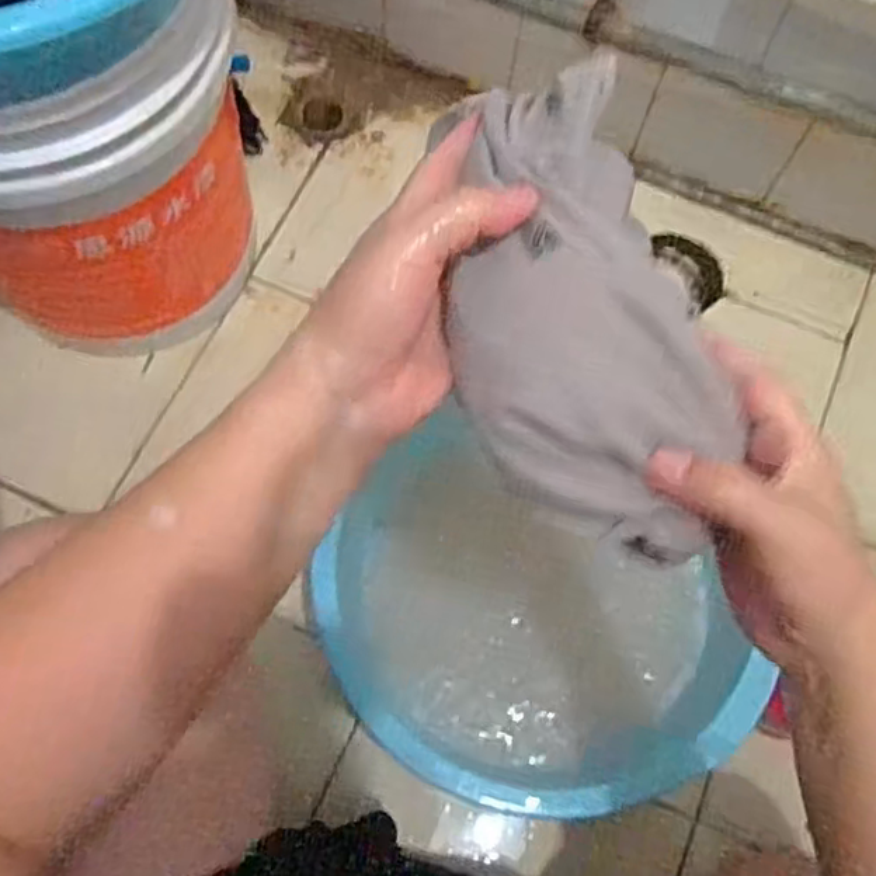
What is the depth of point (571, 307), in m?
0.303
